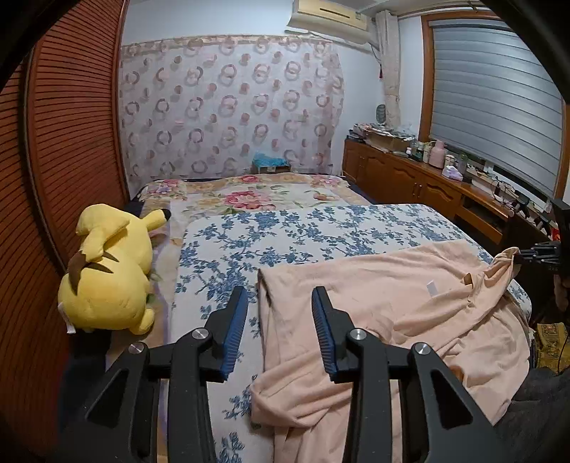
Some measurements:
Prompt: is pixel (403, 80) closer than 100 cm to the camera
Response: no

Prompt: Pick the farther one: pixel (293, 344) or pixel (381, 68).
Response: pixel (381, 68)

Prompt: does pixel (202, 301) exceed 17 cm in distance from the camera
Response: yes

